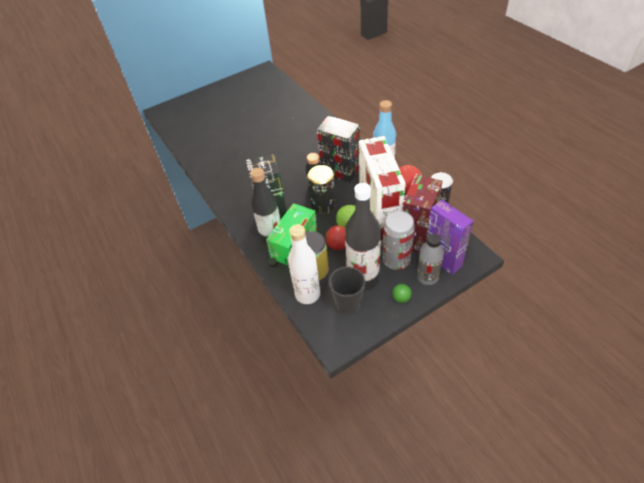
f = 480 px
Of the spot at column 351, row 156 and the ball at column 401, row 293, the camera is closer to the ball at column 401, row 293.
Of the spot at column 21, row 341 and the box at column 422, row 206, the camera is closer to the box at column 422, row 206.
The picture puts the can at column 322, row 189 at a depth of 124.5 cm.
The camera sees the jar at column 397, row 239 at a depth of 109.1 cm.
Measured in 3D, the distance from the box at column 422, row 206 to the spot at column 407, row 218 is 4.3 cm.
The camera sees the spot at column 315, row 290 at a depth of 111.4 cm.
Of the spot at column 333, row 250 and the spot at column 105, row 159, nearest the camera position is the spot at column 333, row 250.
